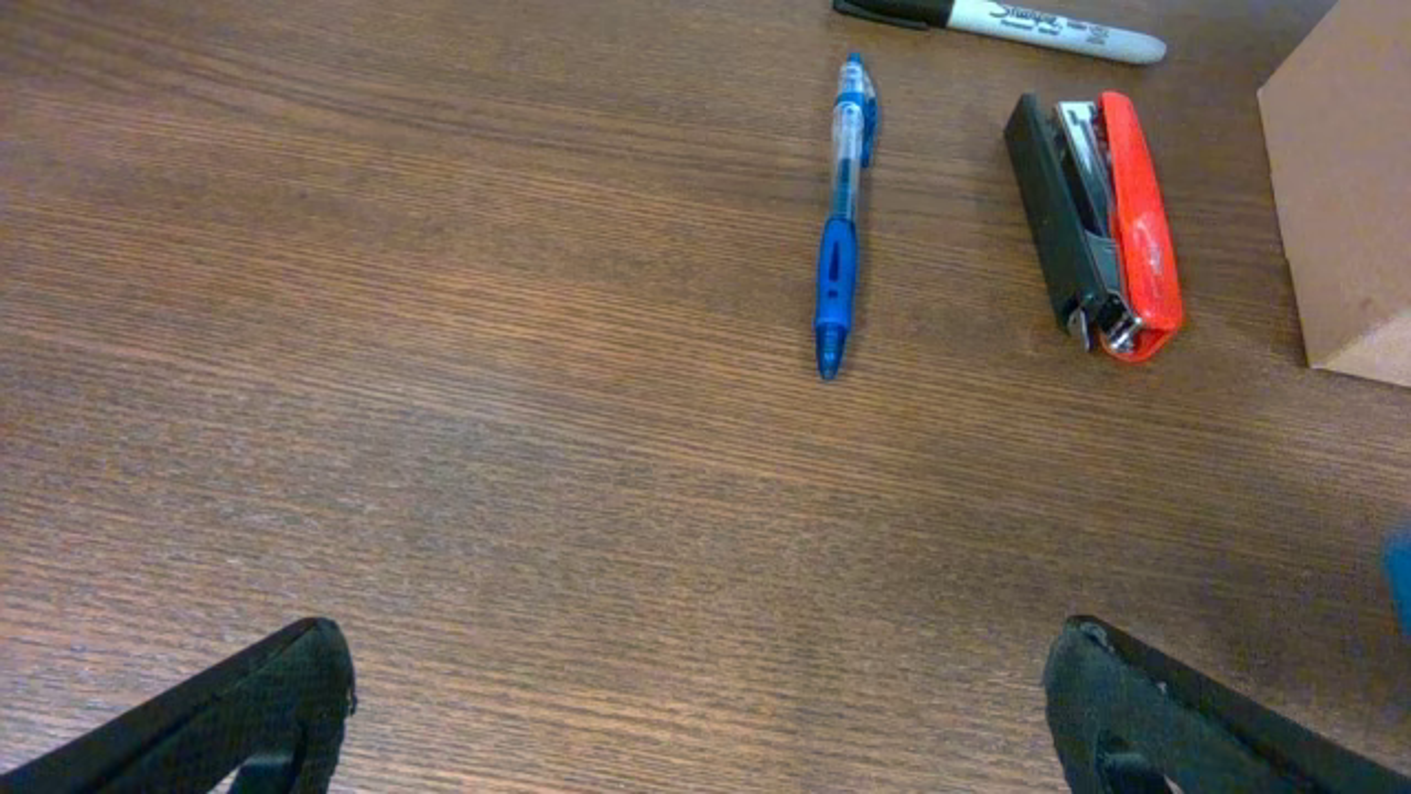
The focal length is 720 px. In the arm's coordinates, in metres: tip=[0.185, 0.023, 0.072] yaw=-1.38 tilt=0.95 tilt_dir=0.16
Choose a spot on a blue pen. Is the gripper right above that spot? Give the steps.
Blue pen: pixel (854, 109)
Spot straight below the gripper: (687, 709)
Gap right in the image: about 0.056 m
Gap up in the image: about 0.197 m
Image right, in the arm's axes = (cos(yaw), sin(yaw)) = (cos(-1.38), sin(-1.38)) = (0.190, -0.982)
Image up, in the arm's axes = (-sin(yaw), cos(yaw)) = (0.982, 0.190)
Move = gap right * image right + gap up * image up = 0.056 * (0.190, -0.982) + 0.197 * (0.982, 0.190) = (0.204, -0.018) m
Goal = tip + move = (0.185, 0.023) + (0.204, -0.018) = (0.389, 0.005) m
Distance to move = sqrt(0.204^2 + (-0.018)^2) = 0.205 m
Lined up (within 0.02 m)? 0.205 >= 0.02, so no
